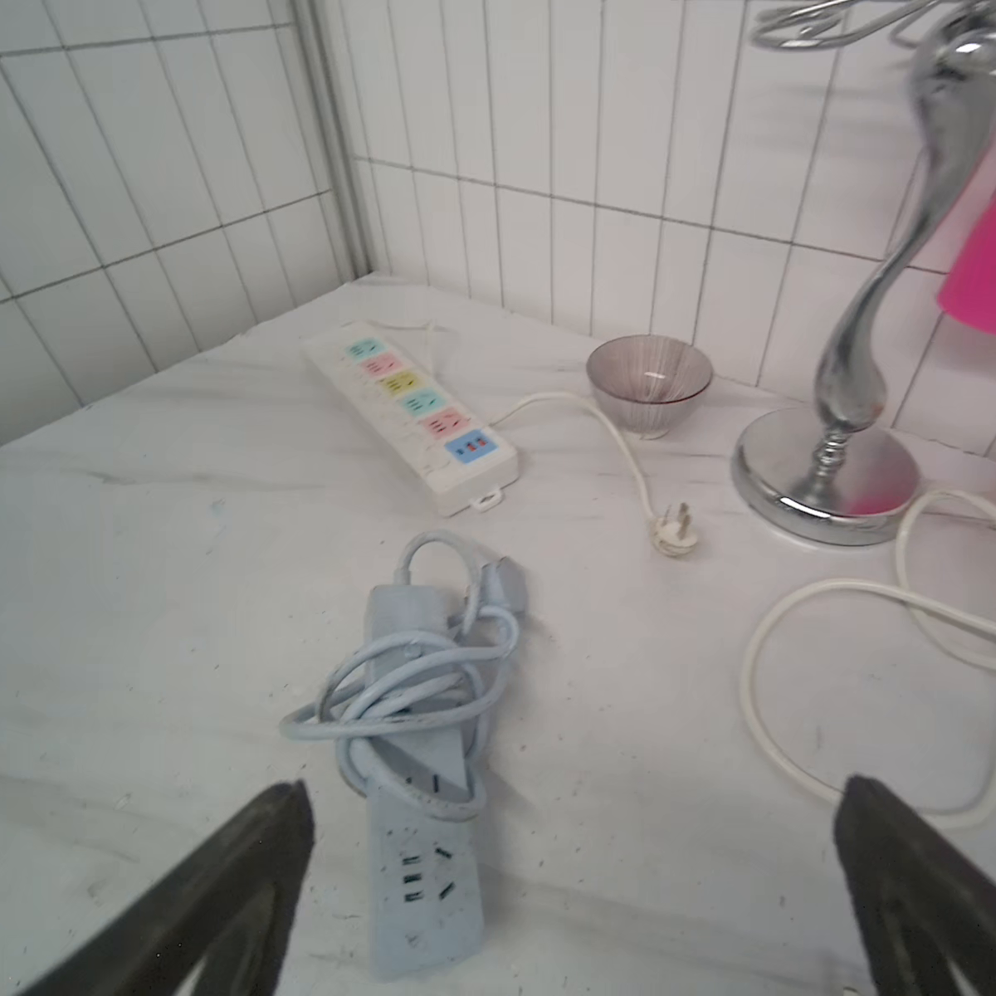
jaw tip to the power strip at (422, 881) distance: 193 millimeters
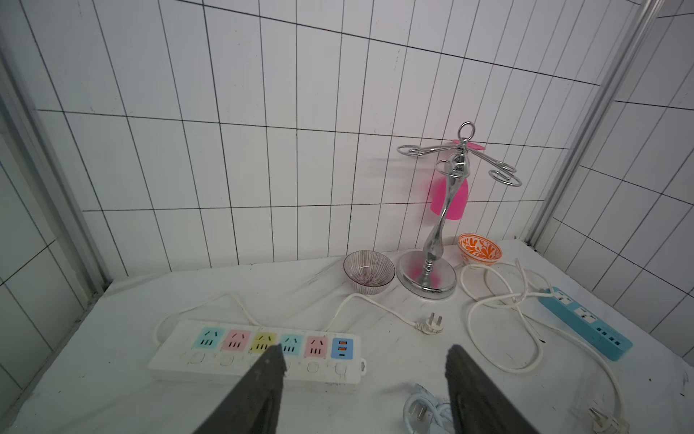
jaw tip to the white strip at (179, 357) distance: 376 millimeters
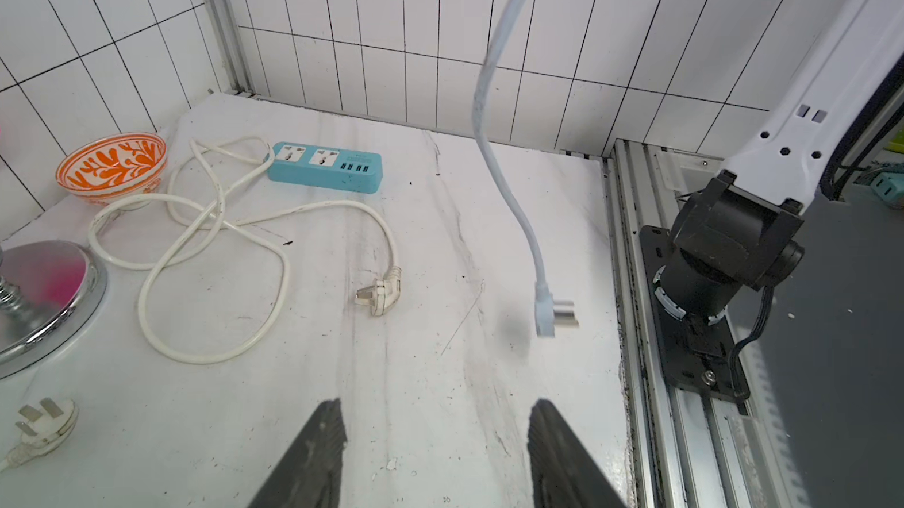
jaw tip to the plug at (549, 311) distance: 303 millimeters
